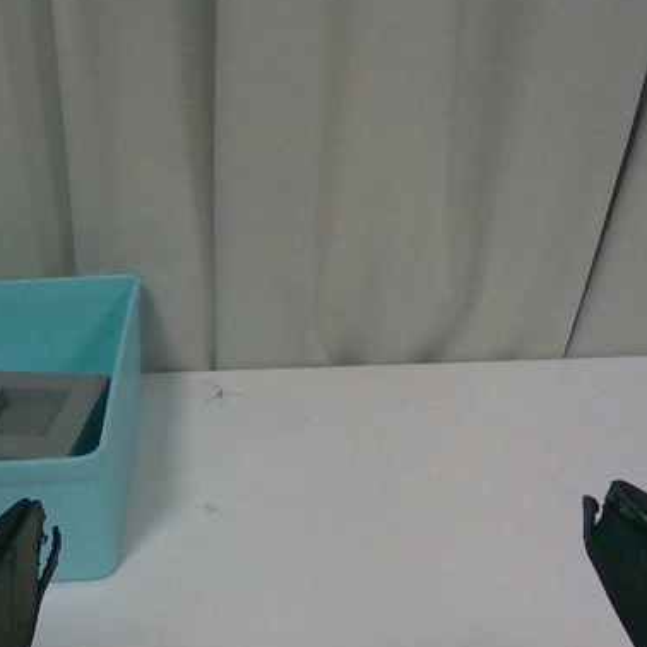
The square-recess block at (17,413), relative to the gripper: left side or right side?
left
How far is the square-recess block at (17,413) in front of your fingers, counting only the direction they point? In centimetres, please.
roughly 29.2 centimetres
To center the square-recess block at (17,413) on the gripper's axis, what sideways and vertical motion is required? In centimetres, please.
15.4 centimetres to the left; 19.0 centimetres down
